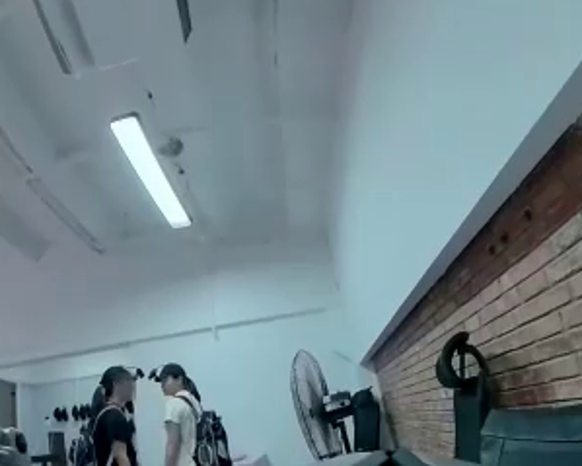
Query: What's the distance from my viewpoint to the spot at pixel 312,238? Reply in plain English.
Result: The camera sees the spot at pixel 312,238 at a depth of 3.66 meters.
Query: Between the spot at pixel 312,51 and the spot at pixel 154,275, what's closest to the camera? Reply in plain English.
Result: The nearer to the camera, of the spot at pixel 312,51 and the spot at pixel 154,275, is the spot at pixel 312,51.
Query: Could you estimate how far the spot at pixel 401,137 is from the camera? Reply in plain English.
Result: The distance between the camera and the spot at pixel 401,137 comes out to 1.10 meters.
Query: Which is more close to camera, the spot at pixel 446,110 or the spot at pixel 343,359? Reply in plain English.
Result: In the comparison between the spot at pixel 446,110 and the spot at pixel 343,359, the closer to the camera is the spot at pixel 446,110.
Query: Checking: how far is the spot at pixel 446,110 from the spot at pixel 343,359? Reply in plain English.
Result: The Euclidean distance from the spot at pixel 446,110 to the spot at pixel 343,359 measures 2.63 meters.
Query: Estimate the camera's range to the spot at pixel 133,273. Reply in plain English.
Result: The camera sees the spot at pixel 133,273 at a depth of 3.62 meters.
Query: What's the 3D distance the spot at pixel 312,51 to the spot at pixel 401,137? Reply in plain English.
Result: From the spot at pixel 312,51 to the spot at pixel 401,137 it is 1.24 meters.
